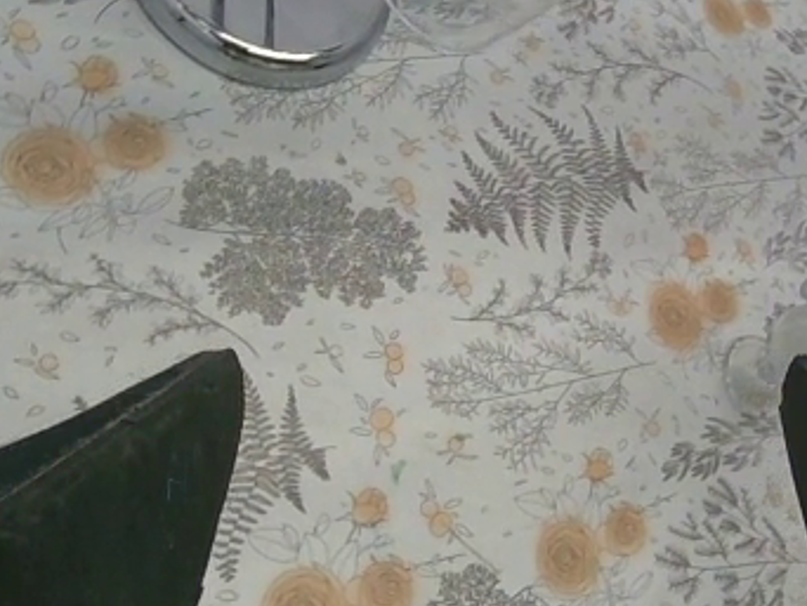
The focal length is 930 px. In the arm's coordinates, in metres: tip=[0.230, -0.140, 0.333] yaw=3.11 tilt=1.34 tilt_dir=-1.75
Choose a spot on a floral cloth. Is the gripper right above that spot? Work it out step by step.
Floral cloth: pixel (510, 552)
Where the gripper would land: (143, 562)
Error right in the picture ≈ 0.181 m
Error up in the picture ≈ 0.017 m
Picture right, in the arm's axes = (cos(yaw), sin(yaw)) = (cos(3.11), sin(3.11)) = (-1.000, 0.032)
Picture up, in the arm's axes = (-sin(yaw), cos(yaw)) = (-0.032, -1.000)
Move = error right × picture right + error up × picture up = 0.181 × (-1.000, 0.032) + 0.017 × (-0.032, -1.000) = (-0.182, -0.011) m
Goal = tip + move = (0.230, -0.140) + (-0.182, -0.011) = (0.048, -0.151) m
Length of the move = √((-0.182)² + (-0.011)²) = 0.182 m
Lined up (within 0.02 m)? 0.182 ≥ 0.02, so no
